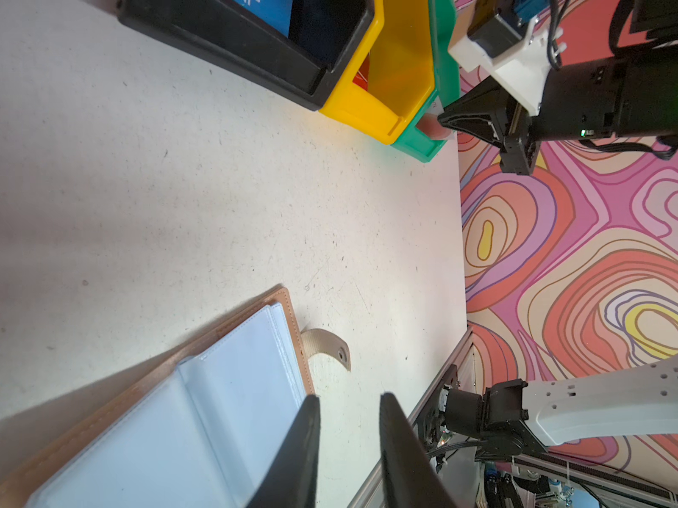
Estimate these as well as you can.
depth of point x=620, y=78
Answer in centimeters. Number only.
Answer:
20.1
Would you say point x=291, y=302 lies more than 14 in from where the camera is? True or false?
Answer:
False
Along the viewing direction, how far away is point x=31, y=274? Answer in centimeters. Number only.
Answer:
11.2
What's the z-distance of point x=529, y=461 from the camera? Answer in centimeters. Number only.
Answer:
67.3
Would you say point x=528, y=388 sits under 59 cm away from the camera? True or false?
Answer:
True
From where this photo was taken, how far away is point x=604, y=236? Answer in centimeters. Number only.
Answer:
57.0
